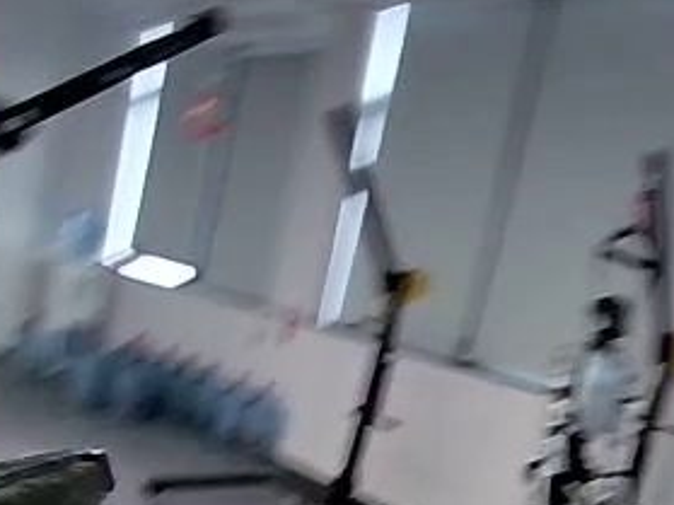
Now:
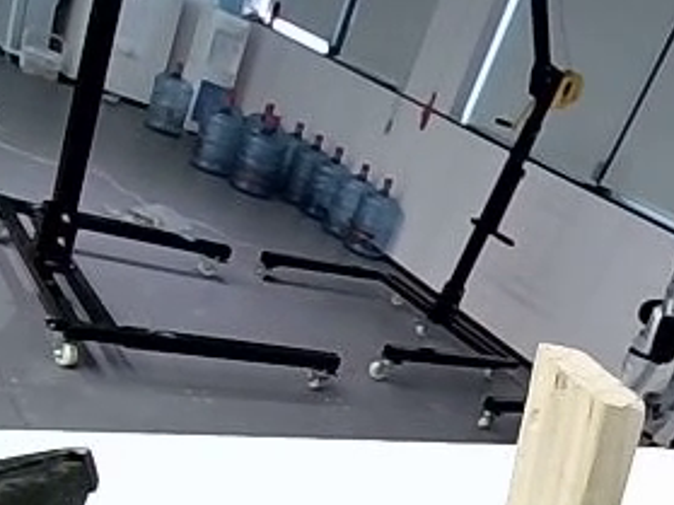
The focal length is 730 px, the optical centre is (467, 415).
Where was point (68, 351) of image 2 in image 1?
out of view
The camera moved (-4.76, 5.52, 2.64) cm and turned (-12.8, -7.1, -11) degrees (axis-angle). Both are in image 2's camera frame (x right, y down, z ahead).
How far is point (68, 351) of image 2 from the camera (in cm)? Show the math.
Same point in image 1: out of view, so can't triangulate
Estimated depth ~ 192.2 cm
